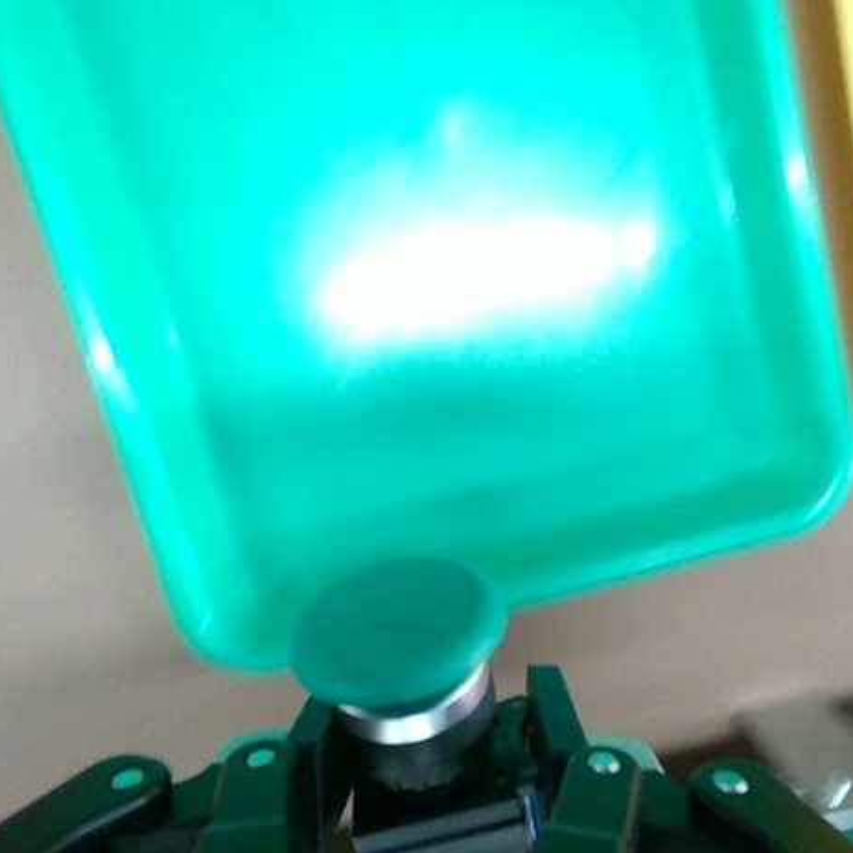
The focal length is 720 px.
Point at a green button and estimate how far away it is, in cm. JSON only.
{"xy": [397, 634], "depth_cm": 13.0}
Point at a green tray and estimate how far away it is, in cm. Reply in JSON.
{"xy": [454, 280], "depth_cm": 26.3}
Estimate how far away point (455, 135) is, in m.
0.255
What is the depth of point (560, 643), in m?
0.285
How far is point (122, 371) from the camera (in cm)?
23.9
